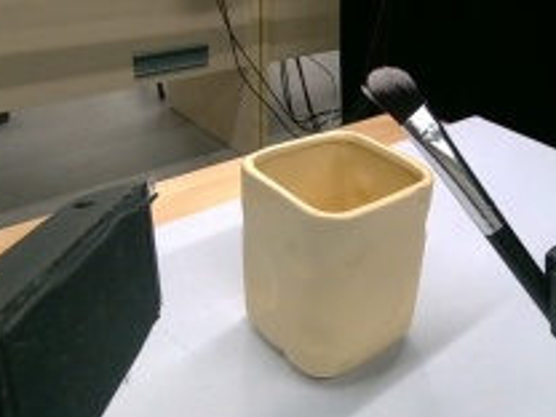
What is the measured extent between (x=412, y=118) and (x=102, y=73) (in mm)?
1451

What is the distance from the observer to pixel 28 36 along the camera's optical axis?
1.347 m

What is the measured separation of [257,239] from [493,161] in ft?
1.100

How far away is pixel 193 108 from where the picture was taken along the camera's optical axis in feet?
6.968

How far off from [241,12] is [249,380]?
4.694 feet

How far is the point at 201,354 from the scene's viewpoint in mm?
344

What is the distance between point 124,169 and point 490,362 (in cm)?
164.1

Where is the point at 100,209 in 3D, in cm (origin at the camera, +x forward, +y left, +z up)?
(8.7, 2.5, 0.0)

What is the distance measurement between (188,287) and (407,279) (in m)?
0.151

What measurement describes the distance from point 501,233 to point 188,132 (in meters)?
1.999

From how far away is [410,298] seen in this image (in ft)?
1.073

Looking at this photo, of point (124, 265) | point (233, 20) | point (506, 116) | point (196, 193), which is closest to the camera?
point (124, 265)

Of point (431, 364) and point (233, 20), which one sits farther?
point (233, 20)

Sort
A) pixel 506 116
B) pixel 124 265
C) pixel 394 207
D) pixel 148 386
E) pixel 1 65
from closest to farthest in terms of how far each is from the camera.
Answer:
pixel 124 265
pixel 394 207
pixel 148 386
pixel 1 65
pixel 506 116

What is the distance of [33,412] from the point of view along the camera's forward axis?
0.219 feet

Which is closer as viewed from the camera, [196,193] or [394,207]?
[394,207]

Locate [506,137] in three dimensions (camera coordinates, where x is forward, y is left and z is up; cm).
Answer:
(60.2, -24.9, 7.7)

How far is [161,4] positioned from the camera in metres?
1.471

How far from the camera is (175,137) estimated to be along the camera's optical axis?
2.054 m

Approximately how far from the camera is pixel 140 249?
9.3 centimetres

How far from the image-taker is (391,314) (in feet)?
1.055

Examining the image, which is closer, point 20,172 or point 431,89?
point 431,89

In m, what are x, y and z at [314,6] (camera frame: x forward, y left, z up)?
(1.740, -0.111, 0.617)
